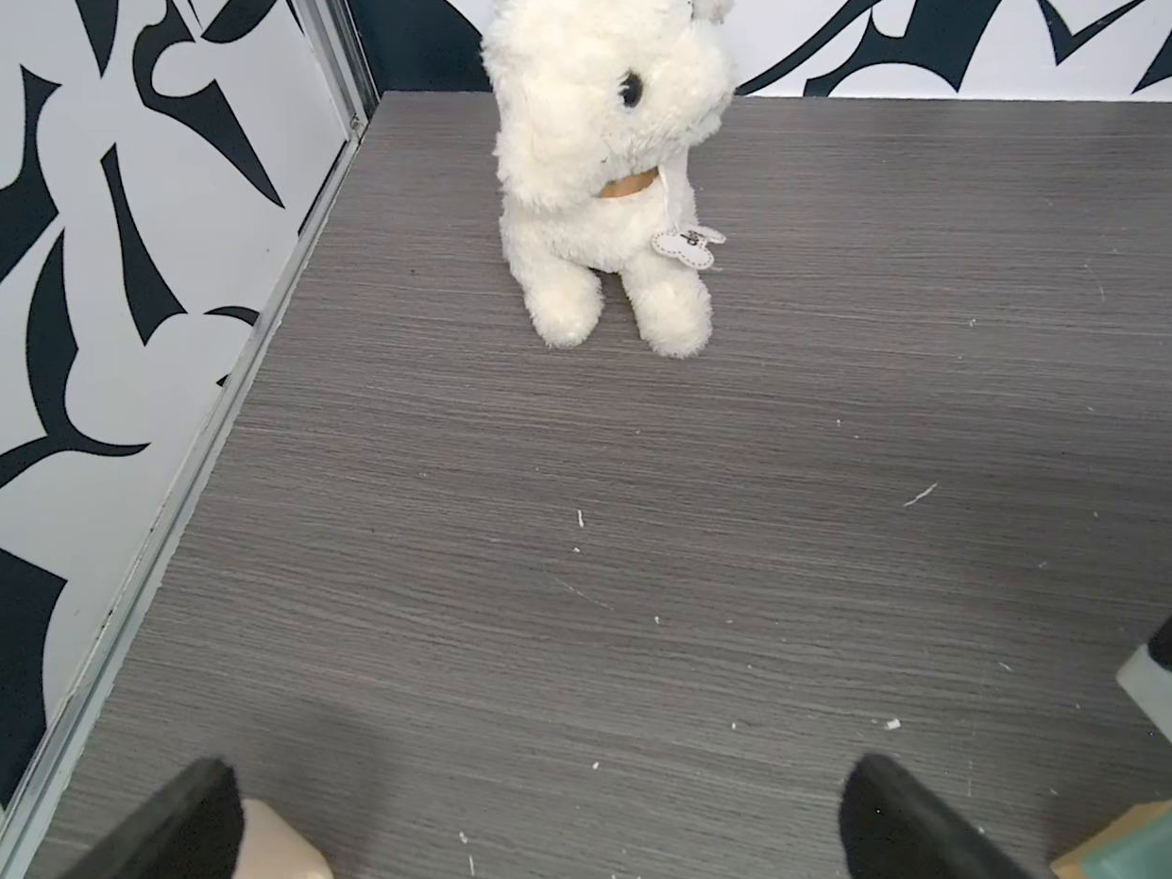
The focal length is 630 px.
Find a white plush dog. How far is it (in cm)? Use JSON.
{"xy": [608, 62], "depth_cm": 26.5}
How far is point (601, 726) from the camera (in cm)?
30.9
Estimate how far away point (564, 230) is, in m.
0.35
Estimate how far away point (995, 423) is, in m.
0.36
